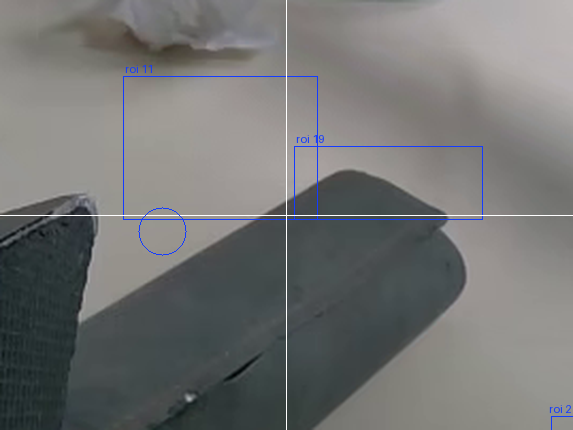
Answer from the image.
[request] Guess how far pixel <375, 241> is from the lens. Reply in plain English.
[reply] Its depth is about 25.8cm.
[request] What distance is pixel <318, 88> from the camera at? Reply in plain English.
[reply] That's 40.4cm.
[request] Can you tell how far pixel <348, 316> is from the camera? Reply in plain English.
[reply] Pixel <348, 316> sits about 24.1cm away.
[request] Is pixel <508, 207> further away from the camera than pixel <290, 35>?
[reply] Nope.
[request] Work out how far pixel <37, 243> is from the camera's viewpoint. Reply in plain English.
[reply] That's 8.6cm.
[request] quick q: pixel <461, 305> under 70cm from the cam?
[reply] Yep.
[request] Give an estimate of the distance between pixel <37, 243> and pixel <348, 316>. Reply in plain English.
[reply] Close to 16.2cm.
